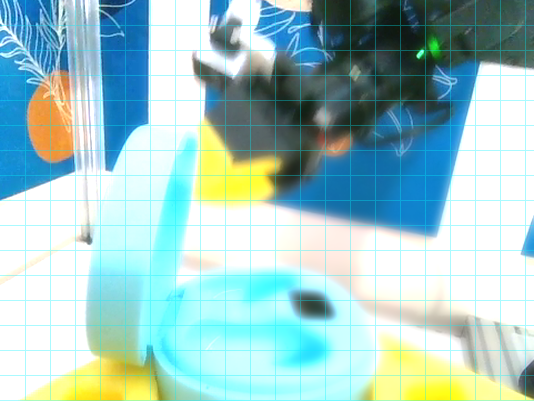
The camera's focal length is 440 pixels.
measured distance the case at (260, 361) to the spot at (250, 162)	203 millimetres
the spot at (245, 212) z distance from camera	797 millimetres
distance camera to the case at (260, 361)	65 millimetres
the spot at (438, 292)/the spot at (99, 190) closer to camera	the spot at (438, 292)
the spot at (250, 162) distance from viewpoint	263 millimetres
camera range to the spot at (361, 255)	754 millimetres
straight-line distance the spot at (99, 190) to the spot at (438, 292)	663 millimetres
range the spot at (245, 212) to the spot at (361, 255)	220 millimetres
